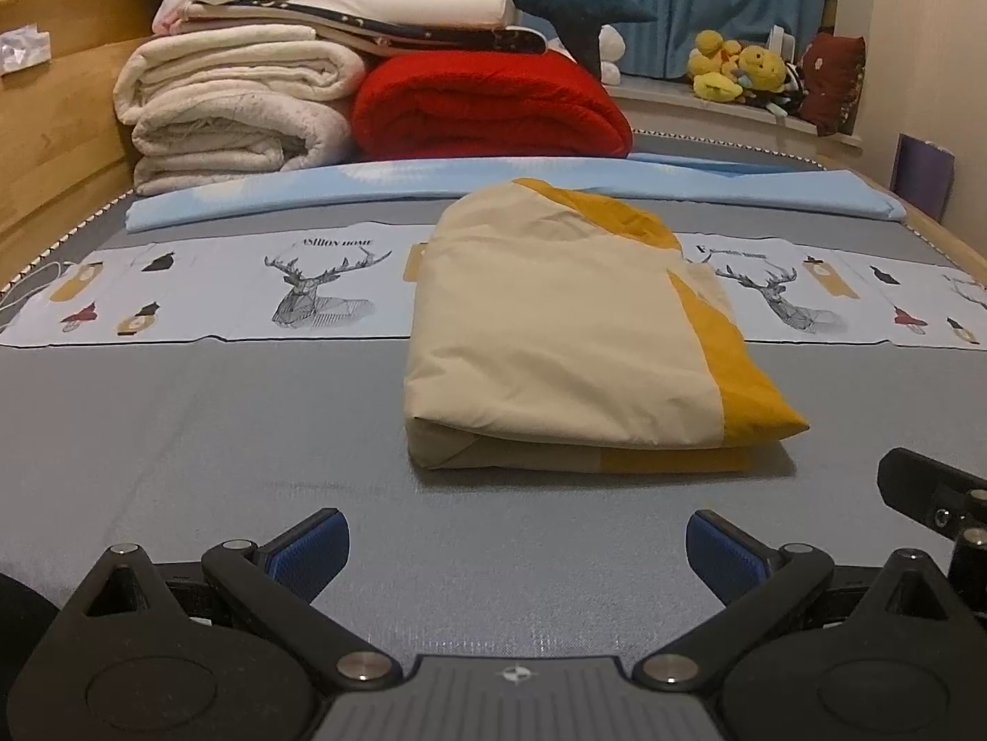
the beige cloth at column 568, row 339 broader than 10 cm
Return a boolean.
True
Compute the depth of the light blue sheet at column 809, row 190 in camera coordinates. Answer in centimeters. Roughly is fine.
Approximately 103 cm
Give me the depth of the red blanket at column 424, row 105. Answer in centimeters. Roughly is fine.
Approximately 89 cm
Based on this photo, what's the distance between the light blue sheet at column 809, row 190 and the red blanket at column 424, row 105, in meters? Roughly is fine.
Approximately 0.88 m
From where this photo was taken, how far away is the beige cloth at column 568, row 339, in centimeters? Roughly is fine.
Approximately 39 cm
